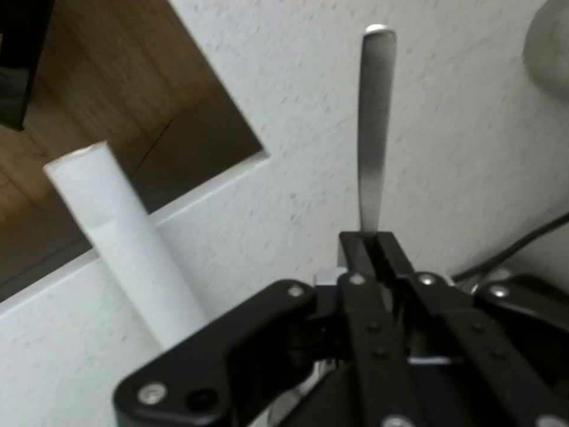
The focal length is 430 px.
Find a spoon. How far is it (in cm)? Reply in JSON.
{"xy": [375, 118], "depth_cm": 18.3}
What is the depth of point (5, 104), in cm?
111.2
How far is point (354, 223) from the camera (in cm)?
35.7
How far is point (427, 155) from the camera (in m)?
0.334
